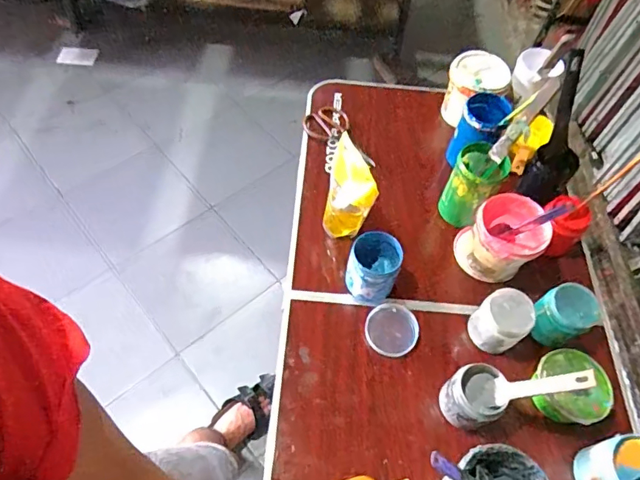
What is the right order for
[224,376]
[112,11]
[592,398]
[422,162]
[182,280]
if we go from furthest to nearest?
[112,11]
[182,280]
[224,376]
[422,162]
[592,398]

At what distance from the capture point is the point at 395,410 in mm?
782

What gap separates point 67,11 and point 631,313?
2519 mm

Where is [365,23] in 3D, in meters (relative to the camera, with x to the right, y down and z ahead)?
(0.208, -0.994, 2.183)

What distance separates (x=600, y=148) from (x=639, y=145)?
0.315 meters

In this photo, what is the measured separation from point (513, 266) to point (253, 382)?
2.865ft

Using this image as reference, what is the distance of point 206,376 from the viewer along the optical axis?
142.7cm

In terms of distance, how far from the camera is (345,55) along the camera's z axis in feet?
7.053

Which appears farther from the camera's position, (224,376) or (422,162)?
(224,376)

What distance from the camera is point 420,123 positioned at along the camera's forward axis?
3.777 feet

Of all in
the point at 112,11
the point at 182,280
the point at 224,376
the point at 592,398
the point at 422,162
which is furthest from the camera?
the point at 112,11

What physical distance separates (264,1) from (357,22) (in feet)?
1.404

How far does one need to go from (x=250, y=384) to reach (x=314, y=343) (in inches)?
25.76

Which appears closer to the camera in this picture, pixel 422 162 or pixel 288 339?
pixel 288 339

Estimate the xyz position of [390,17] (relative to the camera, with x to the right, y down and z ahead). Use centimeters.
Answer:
(31.9, -101.0, 215.7)

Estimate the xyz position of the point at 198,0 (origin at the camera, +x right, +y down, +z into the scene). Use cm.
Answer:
(-52.6, -102.9, 204.7)

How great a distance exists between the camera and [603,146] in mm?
1868

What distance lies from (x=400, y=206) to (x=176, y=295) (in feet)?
2.877

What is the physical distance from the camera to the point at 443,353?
838 millimetres

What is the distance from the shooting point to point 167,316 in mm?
1548

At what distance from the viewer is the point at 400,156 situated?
44.63 inches

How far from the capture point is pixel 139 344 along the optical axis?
58.38 inches

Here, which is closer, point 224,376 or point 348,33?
point 224,376
